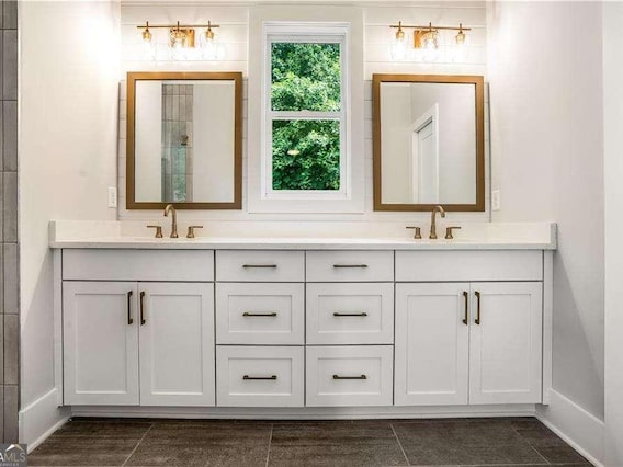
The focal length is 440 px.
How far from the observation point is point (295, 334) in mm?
2076

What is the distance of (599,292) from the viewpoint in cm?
176

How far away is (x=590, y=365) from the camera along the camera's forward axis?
5.97 ft

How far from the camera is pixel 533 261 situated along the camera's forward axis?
83.1 inches

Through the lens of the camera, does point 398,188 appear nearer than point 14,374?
No

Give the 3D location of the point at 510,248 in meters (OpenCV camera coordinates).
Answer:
(0.95, 0.07, 2.09)

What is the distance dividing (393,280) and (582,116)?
107 centimetres

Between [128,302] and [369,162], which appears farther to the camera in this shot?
[369,162]

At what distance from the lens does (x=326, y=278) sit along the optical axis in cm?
209

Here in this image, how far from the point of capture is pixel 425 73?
8.85 ft

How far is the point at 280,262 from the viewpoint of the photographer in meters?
2.09

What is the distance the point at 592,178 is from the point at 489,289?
0.66m

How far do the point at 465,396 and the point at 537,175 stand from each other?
114 centimetres

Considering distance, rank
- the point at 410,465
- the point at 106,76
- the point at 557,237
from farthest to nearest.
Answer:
the point at 106,76 > the point at 557,237 > the point at 410,465

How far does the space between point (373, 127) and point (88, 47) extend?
165 centimetres

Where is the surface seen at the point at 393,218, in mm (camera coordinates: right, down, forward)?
(503, -92, 2686)

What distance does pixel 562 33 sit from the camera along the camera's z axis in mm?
1983

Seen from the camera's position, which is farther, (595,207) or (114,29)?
(114,29)

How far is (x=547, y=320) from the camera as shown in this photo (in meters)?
2.10

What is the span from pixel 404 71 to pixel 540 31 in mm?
771

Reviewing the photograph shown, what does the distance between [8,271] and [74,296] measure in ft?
1.11

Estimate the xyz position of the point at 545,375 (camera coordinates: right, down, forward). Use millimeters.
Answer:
(1123, 681, 2097)

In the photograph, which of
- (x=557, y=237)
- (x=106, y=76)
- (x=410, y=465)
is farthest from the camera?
(x=106, y=76)
